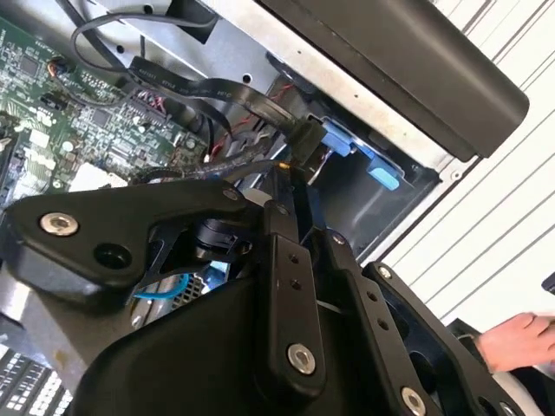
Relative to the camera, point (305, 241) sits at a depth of 132 mm.
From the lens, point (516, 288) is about 514 mm away.
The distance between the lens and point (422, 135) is 145 mm.
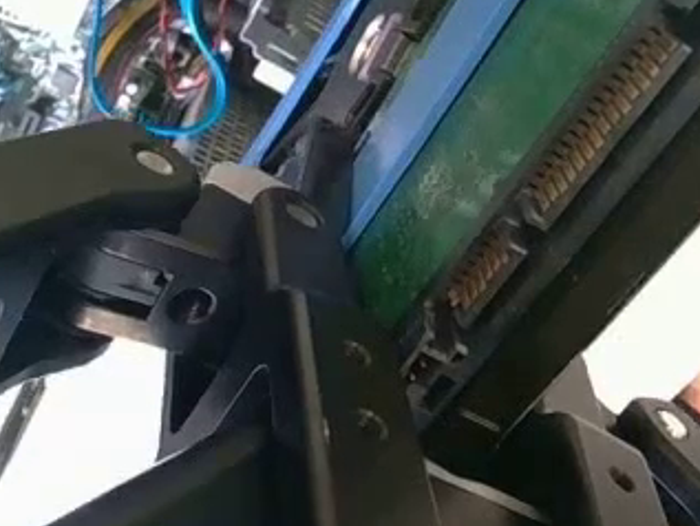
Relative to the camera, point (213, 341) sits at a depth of 112 mm.
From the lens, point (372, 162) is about 137 mm away.
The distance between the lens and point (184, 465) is 79 mm.
